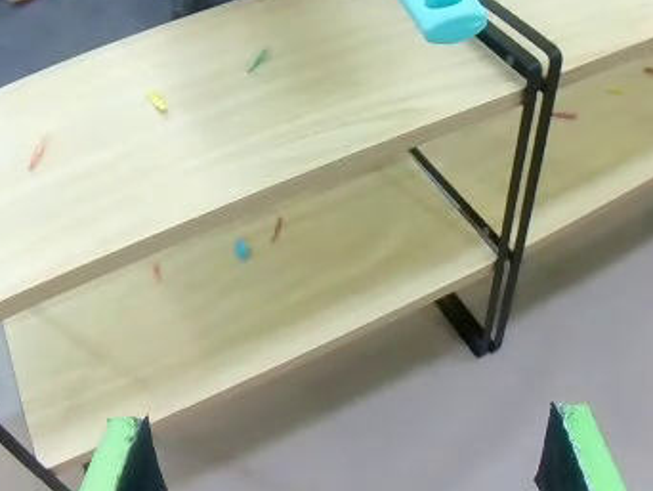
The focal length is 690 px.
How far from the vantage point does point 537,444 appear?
61.7cm

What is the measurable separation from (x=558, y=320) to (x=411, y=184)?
0.748 ft

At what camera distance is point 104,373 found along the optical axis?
515 millimetres

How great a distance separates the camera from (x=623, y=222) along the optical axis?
0.769 metres

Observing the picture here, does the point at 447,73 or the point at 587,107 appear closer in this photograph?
the point at 447,73

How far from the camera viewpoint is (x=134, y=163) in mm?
397

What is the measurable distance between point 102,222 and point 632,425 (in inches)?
20.60

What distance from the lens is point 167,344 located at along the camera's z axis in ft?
1.735

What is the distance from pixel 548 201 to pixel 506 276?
0.078 meters

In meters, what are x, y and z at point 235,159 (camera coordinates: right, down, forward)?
(-0.052, -0.049, 0.391)

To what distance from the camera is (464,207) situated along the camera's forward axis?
1.950ft

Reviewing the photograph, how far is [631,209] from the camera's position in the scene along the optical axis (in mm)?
782

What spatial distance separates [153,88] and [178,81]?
17 mm

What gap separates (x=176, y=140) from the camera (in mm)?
405

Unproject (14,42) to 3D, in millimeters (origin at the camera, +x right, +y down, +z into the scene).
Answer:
(-1344, -868, 2695)

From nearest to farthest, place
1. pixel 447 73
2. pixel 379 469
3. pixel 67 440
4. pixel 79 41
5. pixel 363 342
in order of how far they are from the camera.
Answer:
pixel 447 73 → pixel 67 440 → pixel 379 469 → pixel 363 342 → pixel 79 41

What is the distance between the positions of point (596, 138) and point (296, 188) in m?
0.381

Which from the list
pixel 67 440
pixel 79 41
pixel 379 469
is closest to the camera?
pixel 67 440

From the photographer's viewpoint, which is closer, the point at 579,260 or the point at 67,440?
the point at 67,440

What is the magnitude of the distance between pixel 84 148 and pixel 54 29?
2.667 m

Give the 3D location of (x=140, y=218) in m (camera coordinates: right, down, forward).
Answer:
(-0.101, -0.014, 0.369)

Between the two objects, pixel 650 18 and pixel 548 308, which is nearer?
pixel 650 18

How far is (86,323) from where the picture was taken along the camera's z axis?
54.6 centimetres
